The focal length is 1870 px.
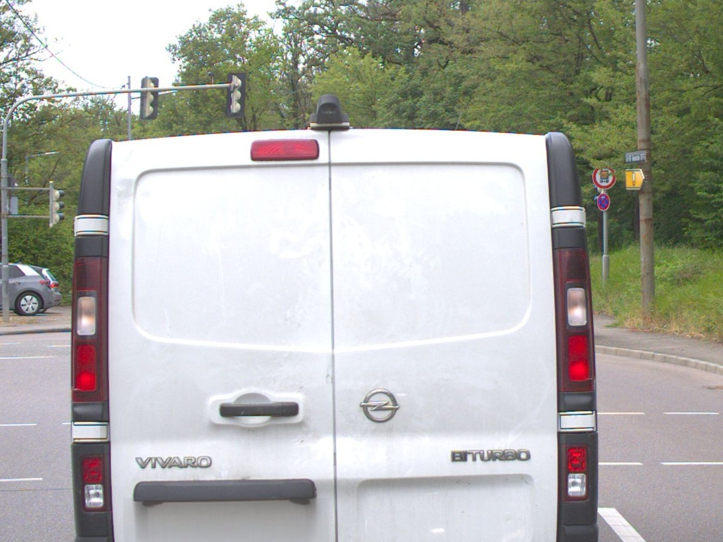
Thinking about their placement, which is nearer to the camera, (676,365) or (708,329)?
(676,365)

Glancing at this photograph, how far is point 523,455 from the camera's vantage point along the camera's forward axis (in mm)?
6102

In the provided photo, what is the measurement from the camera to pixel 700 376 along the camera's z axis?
74.1ft

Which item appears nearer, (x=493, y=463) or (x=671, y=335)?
(x=493, y=463)

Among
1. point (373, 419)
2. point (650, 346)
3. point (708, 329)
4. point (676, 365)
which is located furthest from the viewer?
point (708, 329)

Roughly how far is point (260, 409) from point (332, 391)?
0.24m

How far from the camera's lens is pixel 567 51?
67.9 meters

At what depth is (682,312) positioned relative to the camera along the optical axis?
3198 cm

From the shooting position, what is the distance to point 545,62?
64039 mm

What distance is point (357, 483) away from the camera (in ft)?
19.9

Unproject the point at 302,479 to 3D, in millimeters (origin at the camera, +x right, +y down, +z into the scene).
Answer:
(-193, 672, 6068)

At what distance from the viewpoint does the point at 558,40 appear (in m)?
69.5

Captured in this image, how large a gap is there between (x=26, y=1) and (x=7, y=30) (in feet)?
4.06

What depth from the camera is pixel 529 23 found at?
67.2m

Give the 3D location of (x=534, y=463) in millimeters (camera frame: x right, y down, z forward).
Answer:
(568, 627, 6116)

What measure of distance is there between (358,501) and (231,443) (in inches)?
18.0

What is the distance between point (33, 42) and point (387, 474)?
193 ft

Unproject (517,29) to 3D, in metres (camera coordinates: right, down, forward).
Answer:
(5.62, -8.62, 67.00)

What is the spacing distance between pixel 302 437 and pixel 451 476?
19.9 inches

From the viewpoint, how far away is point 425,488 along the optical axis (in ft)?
19.9

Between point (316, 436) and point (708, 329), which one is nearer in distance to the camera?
point (316, 436)

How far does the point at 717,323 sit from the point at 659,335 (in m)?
2.06

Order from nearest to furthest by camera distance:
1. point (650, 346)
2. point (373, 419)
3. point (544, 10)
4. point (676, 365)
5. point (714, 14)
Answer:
point (373, 419) → point (676, 365) → point (650, 346) → point (714, 14) → point (544, 10)
